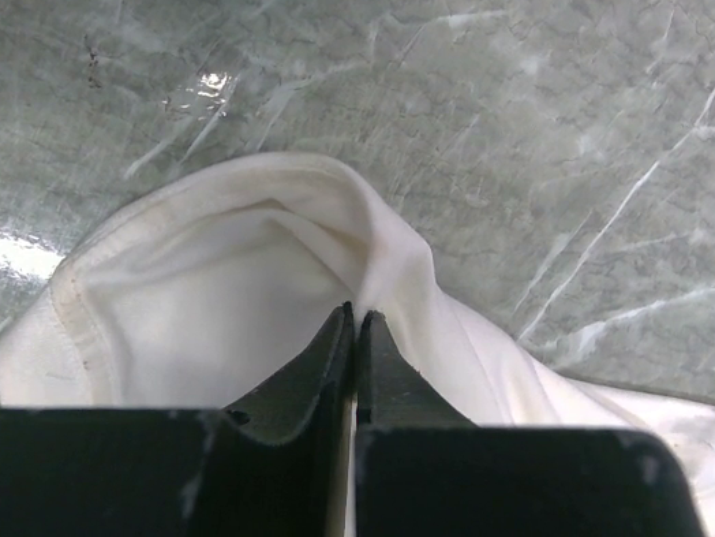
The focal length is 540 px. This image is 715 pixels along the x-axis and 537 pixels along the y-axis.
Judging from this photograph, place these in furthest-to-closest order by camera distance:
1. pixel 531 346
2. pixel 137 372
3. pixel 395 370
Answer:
pixel 531 346 → pixel 137 372 → pixel 395 370

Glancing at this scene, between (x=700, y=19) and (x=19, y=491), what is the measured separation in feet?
0.807

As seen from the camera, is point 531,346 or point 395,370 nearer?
point 395,370

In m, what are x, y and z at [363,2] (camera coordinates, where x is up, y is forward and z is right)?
(0.078, 0.155, 0.002)

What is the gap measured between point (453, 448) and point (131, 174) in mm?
138

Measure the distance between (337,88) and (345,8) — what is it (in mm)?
22

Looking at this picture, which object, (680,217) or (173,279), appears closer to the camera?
(173,279)

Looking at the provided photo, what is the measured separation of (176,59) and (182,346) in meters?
0.079

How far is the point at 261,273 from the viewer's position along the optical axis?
0.159 meters

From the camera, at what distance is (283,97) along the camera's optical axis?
15.4 cm

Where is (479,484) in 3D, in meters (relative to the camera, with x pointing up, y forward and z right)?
(-0.013, 0.031, 0.007)

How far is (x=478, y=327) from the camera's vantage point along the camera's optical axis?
0.186 meters

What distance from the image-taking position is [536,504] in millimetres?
30

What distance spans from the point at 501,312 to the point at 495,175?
51 millimetres

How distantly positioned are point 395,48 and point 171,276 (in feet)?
0.309

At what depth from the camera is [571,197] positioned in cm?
19.4

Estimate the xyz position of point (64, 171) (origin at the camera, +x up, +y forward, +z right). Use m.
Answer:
(0.025, 0.142, -0.077)

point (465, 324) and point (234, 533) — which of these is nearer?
point (234, 533)

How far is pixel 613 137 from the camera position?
194mm

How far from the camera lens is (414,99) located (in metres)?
0.167

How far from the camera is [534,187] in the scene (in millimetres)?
188

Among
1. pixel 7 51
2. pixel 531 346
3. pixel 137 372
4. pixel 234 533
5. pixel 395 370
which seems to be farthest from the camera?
pixel 531 346

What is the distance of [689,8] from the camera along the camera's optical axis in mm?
191
